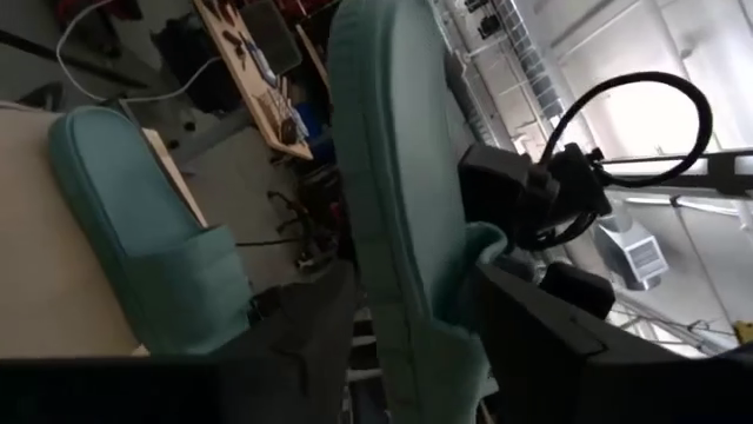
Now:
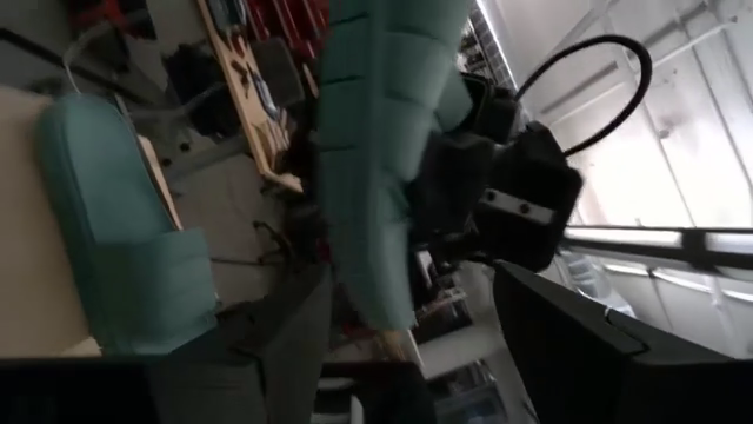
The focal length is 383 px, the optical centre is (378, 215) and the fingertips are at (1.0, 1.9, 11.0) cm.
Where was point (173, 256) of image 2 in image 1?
[205, 258]
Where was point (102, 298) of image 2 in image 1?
[144, 308]
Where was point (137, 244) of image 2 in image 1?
[168, 252]
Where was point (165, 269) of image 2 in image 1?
[199, 272]
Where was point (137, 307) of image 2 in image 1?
[178, 313]
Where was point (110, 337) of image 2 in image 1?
[156, 341]
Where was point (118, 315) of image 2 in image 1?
[161, 321]
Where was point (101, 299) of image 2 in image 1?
[143, 309]
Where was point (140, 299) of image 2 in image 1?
[180, 305]
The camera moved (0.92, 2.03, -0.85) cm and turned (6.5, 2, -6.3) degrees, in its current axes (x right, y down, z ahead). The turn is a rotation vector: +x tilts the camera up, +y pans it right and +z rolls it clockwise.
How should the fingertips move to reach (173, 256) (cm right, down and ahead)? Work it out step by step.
In image 1: (205, 258)
Lens distortion: small
Without the rotation = (205, 258) rotated by (-6.5, -2, 6.3) degrees = (179, 283)
Disparity in y = 283 - 256 = 27 px
Pixels from centre = 283 - 215 = 68 px
Depth = (focal length · move down - pixels from centre · move ahead) / disparity = (383 · 2.03 - 68 · (-0.85)) / 27 = (777.49 - (-57.8)) / 27 = 835.29 / 27 = 30.9 cm
Right of the camera ≈ -16.7 cm
Down from the camera ≈ 3.3 cm
From the fingertips = (right, down, depth) - fingertips = (-16.7, 3.3, 30.9) - (1.0, 1.9, 11.0) = (-17.7, 1.4, 19.9) cm
Between the fingers? no
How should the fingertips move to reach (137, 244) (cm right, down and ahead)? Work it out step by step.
In image 1: (168, 252)
Lens distortion: small
Without the rotation = (168, 252) rotated by (-6.5, -2, 6.3) degrees = (142, 273)
Disparity in y = 273 - 244 = 29 px
Pixels from centre = 273 - 215 = 58 px
Depth = (focal length · move down - pixels from centre · move ahead) / disparity = (383 · 2.03 - 58 · (-0.85)) / 29 = (777.49 - (-49.3)) / 29 = 826.79 / 29 = 28.5 cm
Right of the camera ≈ -18.2 cm
Down from the camera ≈ 2.2 cm
From the fingertips = (right, down, depth) - fingertips = (-18.2, 2.2, 28.5) - (1.0, 1.9, 11.0) = (-19.2, 0.3, 17.5) cm
Between the fingers? no
